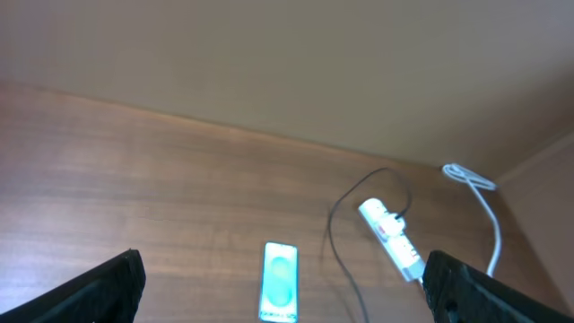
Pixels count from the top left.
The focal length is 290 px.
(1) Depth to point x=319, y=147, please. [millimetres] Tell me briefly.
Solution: The depth of point x=319, y=147 is 837 mm.
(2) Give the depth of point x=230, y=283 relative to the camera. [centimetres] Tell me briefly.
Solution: The range from the camera to point x=230, y=283 is 53 cm.
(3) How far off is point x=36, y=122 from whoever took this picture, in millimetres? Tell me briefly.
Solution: Relative to the camera, point x=36, y=122 sits at a depth of 598 mm.
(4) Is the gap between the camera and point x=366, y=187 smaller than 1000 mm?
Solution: yes
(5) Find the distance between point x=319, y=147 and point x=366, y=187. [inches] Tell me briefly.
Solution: Point x=366, y=187 lies at a distance from point x=319, y=147 of about 7 in.
